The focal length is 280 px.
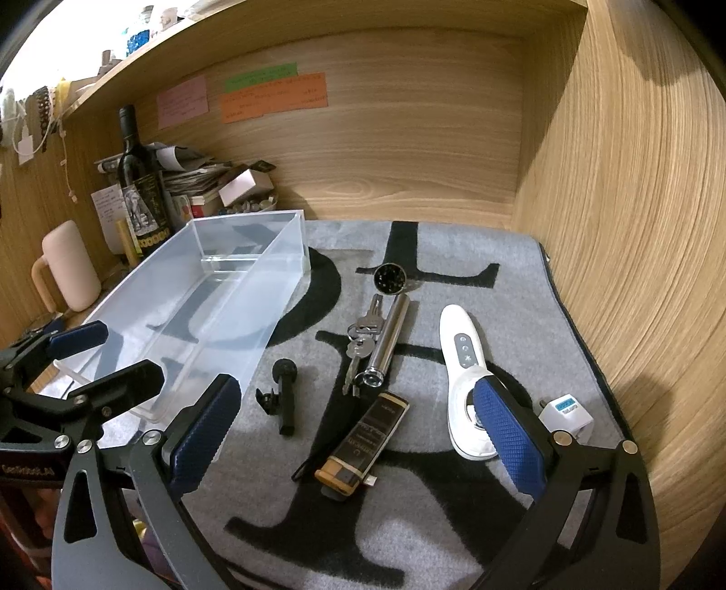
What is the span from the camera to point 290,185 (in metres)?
0.468

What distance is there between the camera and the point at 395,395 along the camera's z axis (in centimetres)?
18.1

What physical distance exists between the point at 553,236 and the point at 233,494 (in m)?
0.403

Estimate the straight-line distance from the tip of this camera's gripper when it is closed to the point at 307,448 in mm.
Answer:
76

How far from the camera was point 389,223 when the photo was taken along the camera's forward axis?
0.424m

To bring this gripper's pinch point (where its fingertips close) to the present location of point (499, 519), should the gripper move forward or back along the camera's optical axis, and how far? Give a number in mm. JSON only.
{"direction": "back", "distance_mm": 22}

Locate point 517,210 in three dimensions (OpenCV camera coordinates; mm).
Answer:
(266, -148, 395)

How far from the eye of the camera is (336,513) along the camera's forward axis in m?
0.124

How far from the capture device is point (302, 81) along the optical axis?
0.347 m

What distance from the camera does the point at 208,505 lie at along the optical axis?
12.0 cm

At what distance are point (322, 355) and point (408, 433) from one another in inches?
3.83

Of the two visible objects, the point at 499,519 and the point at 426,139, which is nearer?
the point at 499,519

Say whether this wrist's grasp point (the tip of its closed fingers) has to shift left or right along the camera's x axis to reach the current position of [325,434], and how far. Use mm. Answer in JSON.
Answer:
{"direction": "left", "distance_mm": 23}

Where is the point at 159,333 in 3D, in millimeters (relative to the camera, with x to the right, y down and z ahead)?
(-220, 38, 250)

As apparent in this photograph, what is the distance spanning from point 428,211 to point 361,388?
35.8 cm

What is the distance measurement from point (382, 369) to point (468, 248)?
0.751 feet

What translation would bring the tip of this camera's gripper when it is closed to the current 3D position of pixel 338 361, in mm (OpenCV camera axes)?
(-17, 14, 93)

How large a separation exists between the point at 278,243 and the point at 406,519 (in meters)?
0.237

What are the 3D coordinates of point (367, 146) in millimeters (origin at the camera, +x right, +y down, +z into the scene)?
(16, -250, 409)

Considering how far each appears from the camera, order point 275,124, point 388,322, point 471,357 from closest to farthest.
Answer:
point 471,357 < point 388,322 < point 275,124

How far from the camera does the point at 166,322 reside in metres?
0.266

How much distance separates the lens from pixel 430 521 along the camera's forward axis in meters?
0.115

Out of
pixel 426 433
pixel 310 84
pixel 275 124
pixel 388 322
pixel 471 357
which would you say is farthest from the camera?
pixel 275 124

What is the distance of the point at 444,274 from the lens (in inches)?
12.41

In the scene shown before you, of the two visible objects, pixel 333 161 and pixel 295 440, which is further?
pixel 333 161

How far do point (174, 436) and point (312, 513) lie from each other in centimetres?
10.7

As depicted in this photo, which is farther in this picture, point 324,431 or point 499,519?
point 324,431
